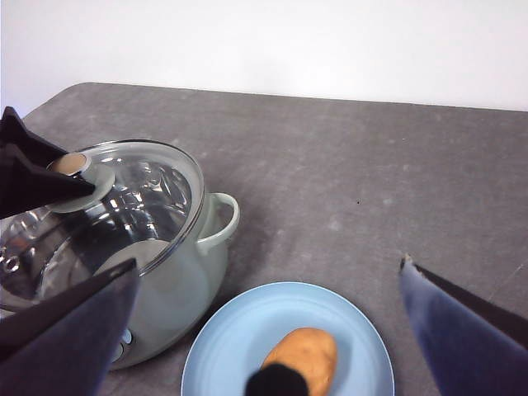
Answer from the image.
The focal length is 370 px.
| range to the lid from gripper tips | 38.5 cm |
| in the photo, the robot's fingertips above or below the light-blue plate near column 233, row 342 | above |
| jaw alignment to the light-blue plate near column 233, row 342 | left: 3.9 cm, then down: 22.0 cm |
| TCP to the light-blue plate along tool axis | 20.3 cm |
